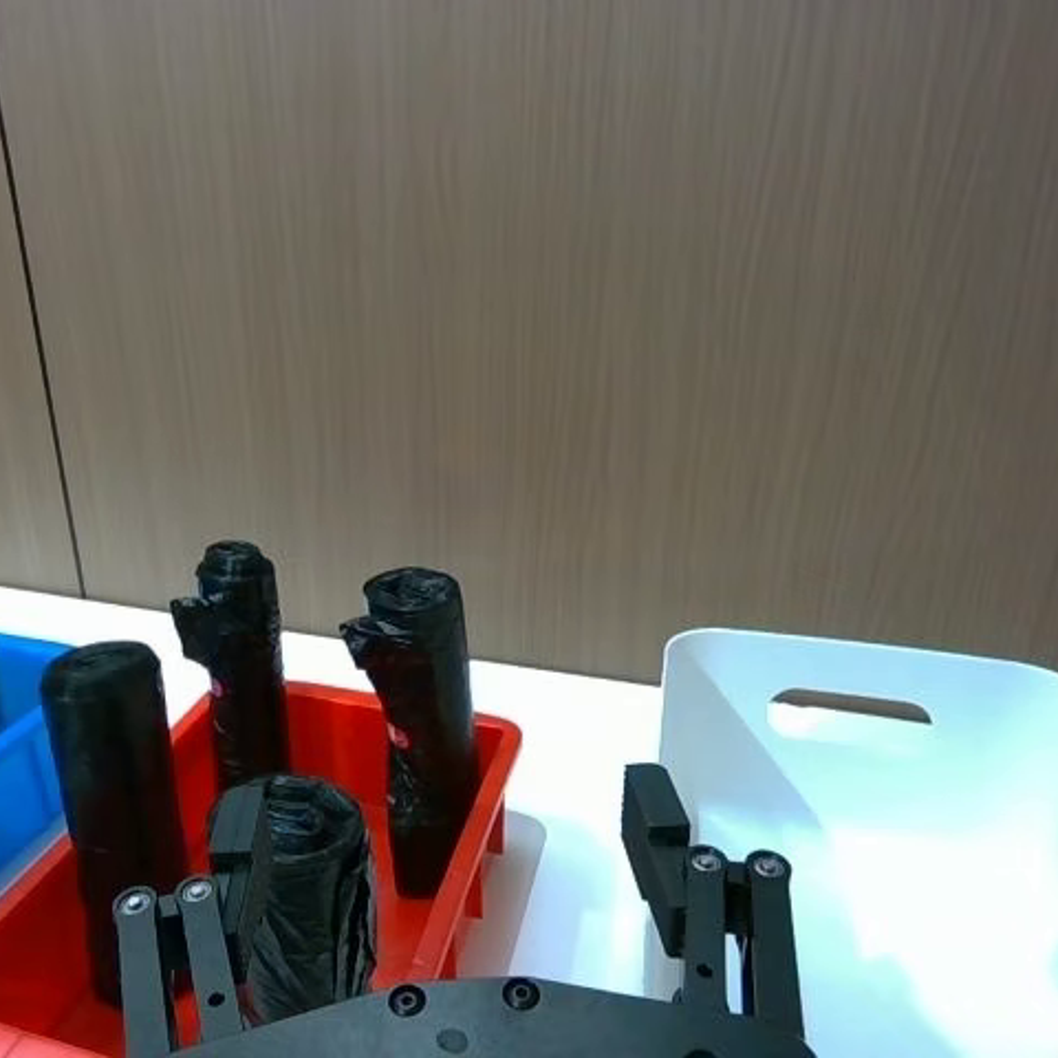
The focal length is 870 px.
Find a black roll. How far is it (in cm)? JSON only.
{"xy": [104, 695], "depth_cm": 32.3}
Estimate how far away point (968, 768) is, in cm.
43.8
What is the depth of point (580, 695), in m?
0.620
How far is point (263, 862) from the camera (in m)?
0.150
